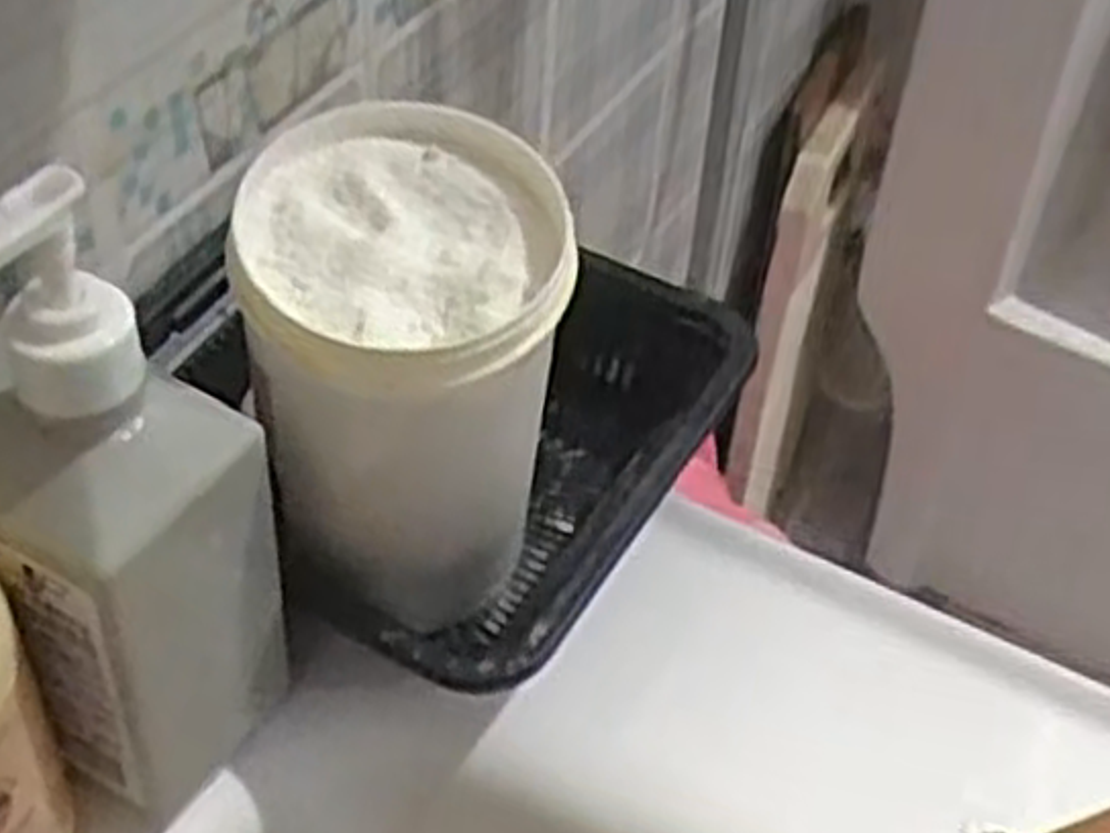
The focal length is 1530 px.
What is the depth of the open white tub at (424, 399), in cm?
46.3
